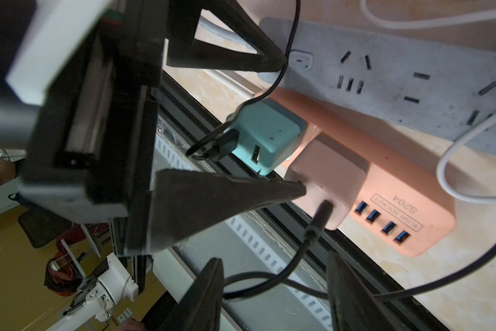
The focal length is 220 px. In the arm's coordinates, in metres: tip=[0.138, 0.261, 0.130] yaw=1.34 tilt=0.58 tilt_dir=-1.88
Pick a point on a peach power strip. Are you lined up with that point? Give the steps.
Peach power strip: at (403, 206)
Going straight down, the gripper lands at: (301, 234)
Offset right in the picture: about 0.043 m
Offset up in the picture: about -0.012 m (as if seen from straight overhead; perspective puts the point's pixel above the landing spot)
Picture right, in the arm's axes = (cos(yaw), sin(yaw)) = (cos(1.34), sin(1.34)) = (0.229, 0.973)
Picture up, in the arm's axes = (-sin(yaw), cos(yaw)) = (-0.973, 0.229)
Move = offset right * picture right + offset up * picture up = 0.043 * (0.229, 0.973) + (-0.012) * (-0.973, 0.229) = (0.022, 0.039) m
Target = tip + move = (0.138, 0.261) + (0.022, 0.039) = (0.160, 0.300) m
Distance to move = sqrt(0.022^2 + 0.039^2) = 0.045 m
Lined up (within 0.02 m)? 0.045 >= 0.02, so no
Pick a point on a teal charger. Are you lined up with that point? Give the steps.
Teal charger: at (271, 128)
Going straight down, the gripper lands at: (301, 234)
Offset right in the picture: about -0.041 m
Offset up in the picture: about 0.035 m
Picture right, in the arm's axes = (cos(yaw), sin(yaw)) = (cos(1.34), sin(1.34)) = (0.229, 0.973)
Picture up, in the arm's axes = (-sin(yaw), cos(yaw)) = (-0.973, 0.229)
Move = offset right * picture right + offset up * picture up = -0.041 * (0.229, 0.973) + 0.035 * (-0.973, 0.229) = (-0.043, -0.032) m
Target = tip + move = (0.138, 0.261) + (-0.043, -0.032) = (0.095, 0.229) m
Distance to move = sqrt((-0.043)^2 + (-0.032)^2) = 0.054 m
Lined up (within 0.02 m)? 0.054 >= 0.02, so no
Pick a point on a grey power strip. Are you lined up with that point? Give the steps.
Grey power strip: at (432, 87)
Going straight down, the gripper lands at: (301, 234)
Offset right in the picture: about 0.041 m
Offset up in the picture: about 0.062 m
Picture right, in the arm's axes = (cos(yaw), sin(yaw)) = (cos(1.34), sin(1.34)) = (0.229, 0.973)
Picture up, in the arm's axes = (-sin(yaw), cos(yaw)) = (-0.973, 0.229)
Move = offset right * picture right + offset up * picture up = 0.041 * (0.229, 0.973) + 0.062 * (-0.973, 0.229) = (-0.051, 0.054) m
Target = tip + move = (0.138, 0.261) + (-0.051, 0.054) = (0.087, 0.315) m
Distance to move = sqrt((-0.051)^2 + 0.054^2) = 0.074 m
Lined up (within 0.02 m)? 0.074 >= 0.02, so no
